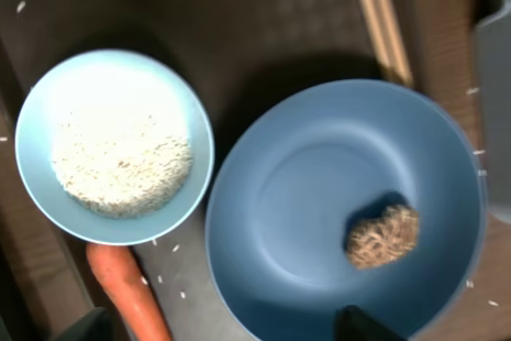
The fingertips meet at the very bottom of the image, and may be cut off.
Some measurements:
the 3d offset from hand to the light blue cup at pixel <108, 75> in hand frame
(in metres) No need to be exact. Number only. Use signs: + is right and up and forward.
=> [-0.07, 0.04, 0.16]
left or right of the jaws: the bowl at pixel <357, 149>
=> right
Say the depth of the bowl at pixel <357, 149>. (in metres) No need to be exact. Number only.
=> 0.28
